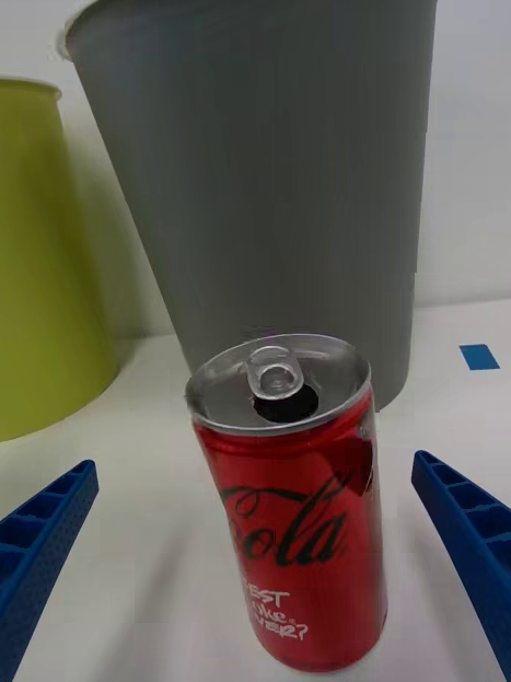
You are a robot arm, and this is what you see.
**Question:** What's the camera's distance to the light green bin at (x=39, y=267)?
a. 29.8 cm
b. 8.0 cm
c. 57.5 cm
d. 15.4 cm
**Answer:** a

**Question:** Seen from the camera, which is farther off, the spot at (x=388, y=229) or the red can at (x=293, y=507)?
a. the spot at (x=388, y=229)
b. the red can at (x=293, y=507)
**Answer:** a

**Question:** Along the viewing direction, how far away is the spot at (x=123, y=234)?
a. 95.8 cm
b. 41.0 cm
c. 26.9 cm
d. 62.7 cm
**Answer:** b

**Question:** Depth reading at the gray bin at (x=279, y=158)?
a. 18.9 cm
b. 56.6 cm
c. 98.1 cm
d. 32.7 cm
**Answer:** a

